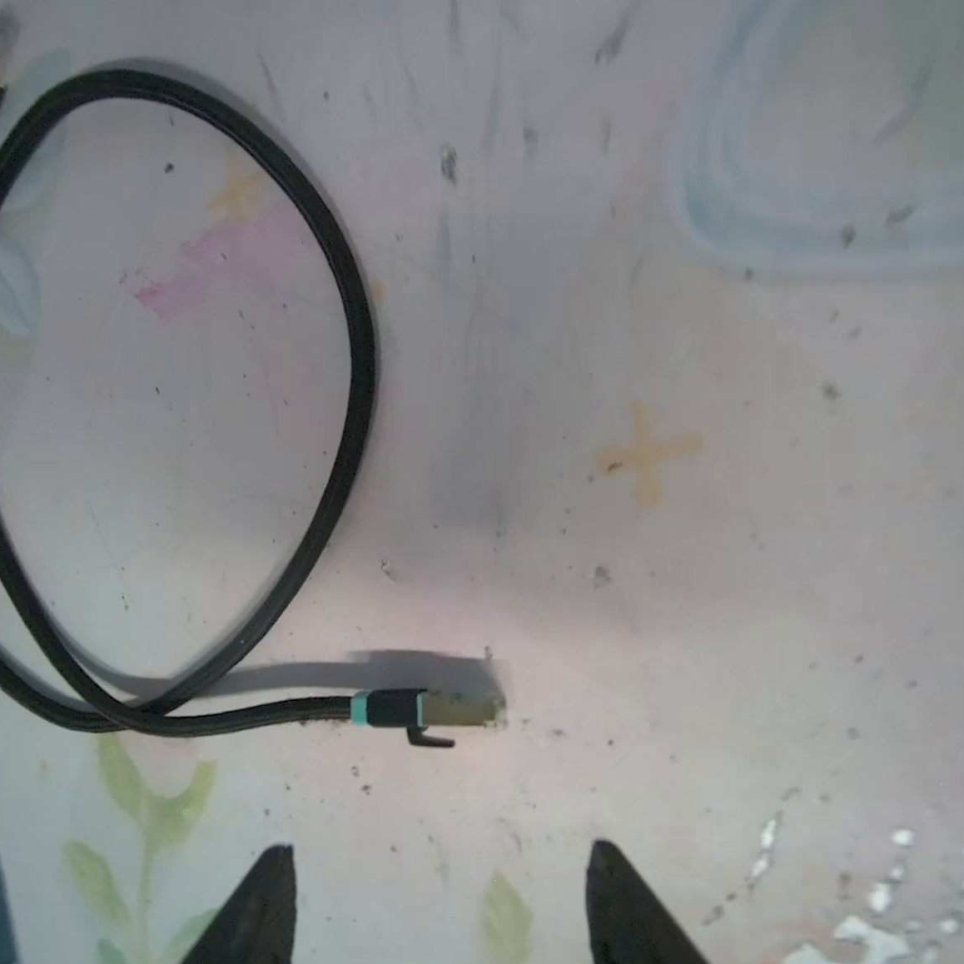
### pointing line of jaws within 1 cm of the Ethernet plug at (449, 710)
No

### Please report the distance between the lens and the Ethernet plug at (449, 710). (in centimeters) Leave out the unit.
15.7

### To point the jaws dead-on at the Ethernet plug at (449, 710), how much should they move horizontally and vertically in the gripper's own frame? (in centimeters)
right 0.5, down 2.2

